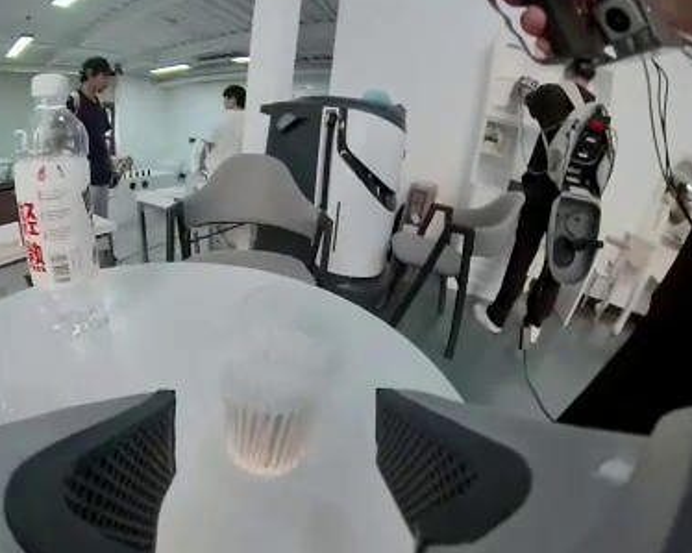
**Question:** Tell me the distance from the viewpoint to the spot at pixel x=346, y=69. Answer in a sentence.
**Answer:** The estimated depth of the spot at pixel x=346, y=69 from the camera is 228.5 cm.

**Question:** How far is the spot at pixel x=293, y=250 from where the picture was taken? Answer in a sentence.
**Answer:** The distance from the camera to the spot at pixel x=293, y=250 is 141.4 cm.

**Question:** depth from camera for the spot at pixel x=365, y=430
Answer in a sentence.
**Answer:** The spot at pixel x=365, y=430 has a depth from the camera of 19.7 cm.

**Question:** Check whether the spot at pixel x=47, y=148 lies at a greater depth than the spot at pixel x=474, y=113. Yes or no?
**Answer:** no

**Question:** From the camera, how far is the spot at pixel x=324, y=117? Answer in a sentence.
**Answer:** The estimated depth of the spot at pixel x=324, y=117 from the camera is 115.5 cm.

